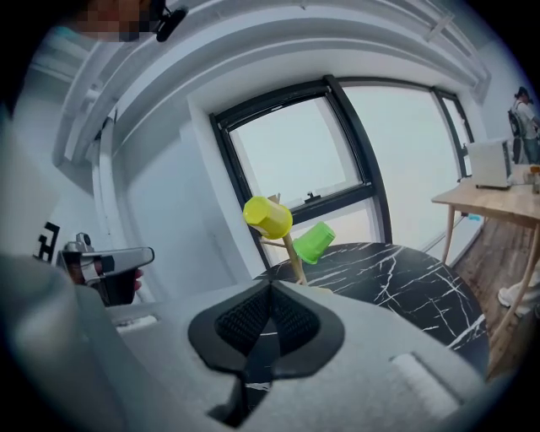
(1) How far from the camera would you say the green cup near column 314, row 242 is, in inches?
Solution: 9.9 inches
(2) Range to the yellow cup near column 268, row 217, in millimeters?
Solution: 186 millimeters
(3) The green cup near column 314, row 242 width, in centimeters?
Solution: 5.9 centimeters
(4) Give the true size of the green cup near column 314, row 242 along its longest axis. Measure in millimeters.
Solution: 90 millimeters
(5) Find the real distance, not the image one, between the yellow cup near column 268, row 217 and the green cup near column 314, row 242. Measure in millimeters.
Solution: 124 millimeters
